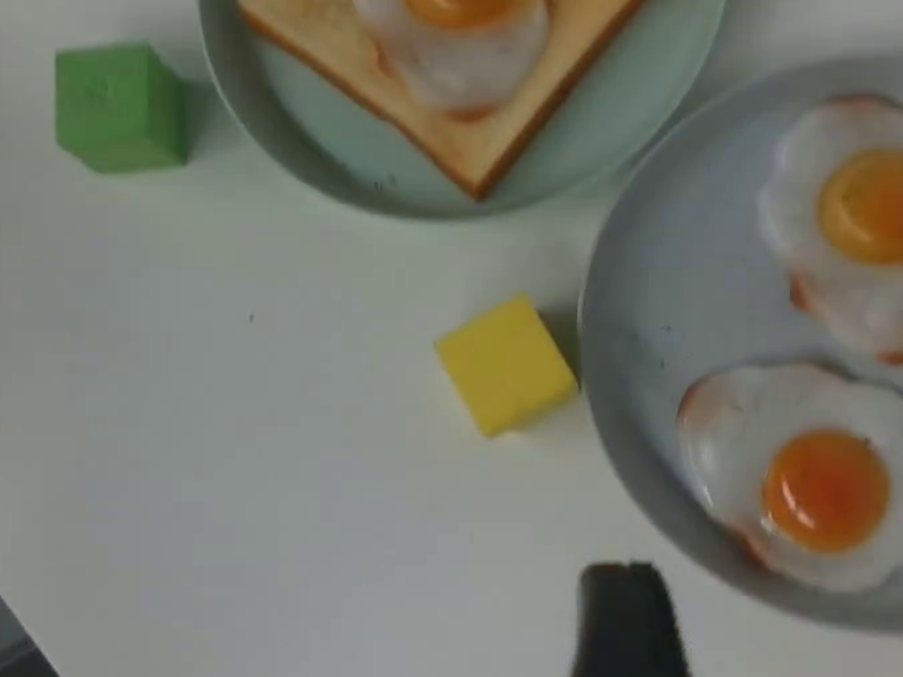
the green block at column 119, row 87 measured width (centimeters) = 4.6
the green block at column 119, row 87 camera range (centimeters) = 42.6
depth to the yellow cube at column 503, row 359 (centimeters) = 38.9
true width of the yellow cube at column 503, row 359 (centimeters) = 3.4
